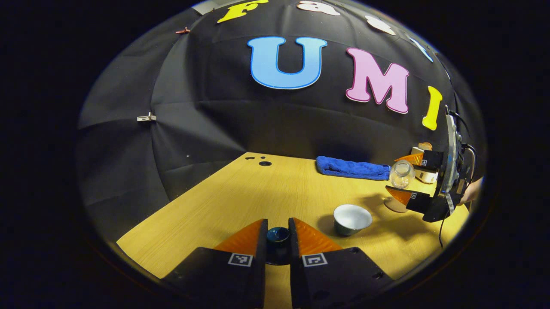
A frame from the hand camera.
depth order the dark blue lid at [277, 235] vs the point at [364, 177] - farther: point at [364, 177]
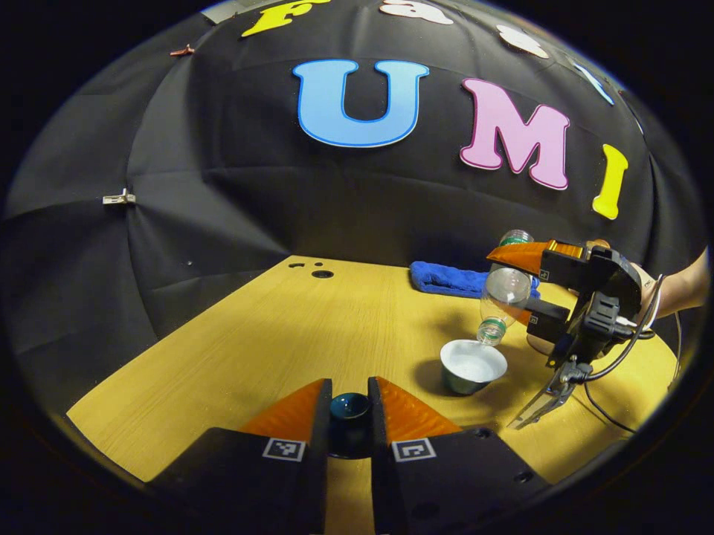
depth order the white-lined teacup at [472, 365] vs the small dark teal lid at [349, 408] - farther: white-lined teacup
